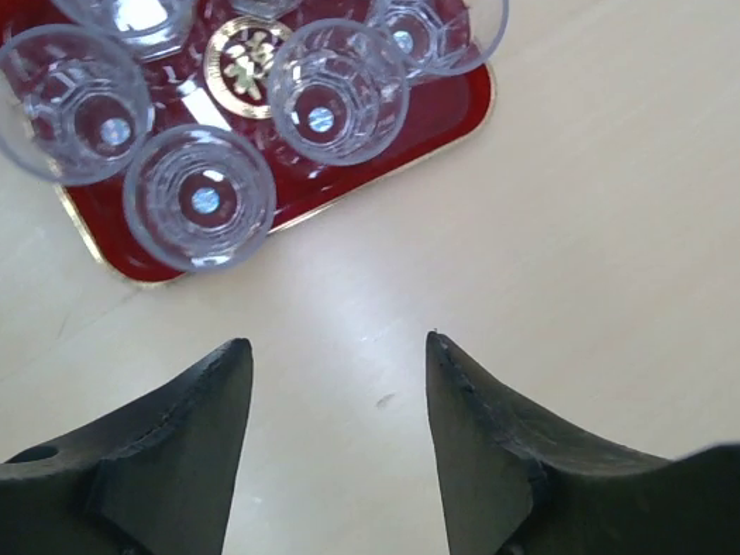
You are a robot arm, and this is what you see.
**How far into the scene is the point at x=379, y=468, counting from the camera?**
That's 34.9 cm.

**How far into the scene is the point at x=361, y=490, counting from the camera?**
That's 34.8 cm.

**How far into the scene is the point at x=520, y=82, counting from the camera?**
That's 33.5 cm.

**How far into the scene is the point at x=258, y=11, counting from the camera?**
That's 28.7 cm.

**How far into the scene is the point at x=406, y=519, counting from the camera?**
That's 35.9 cm.

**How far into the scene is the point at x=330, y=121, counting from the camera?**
That's 30.1 cm.

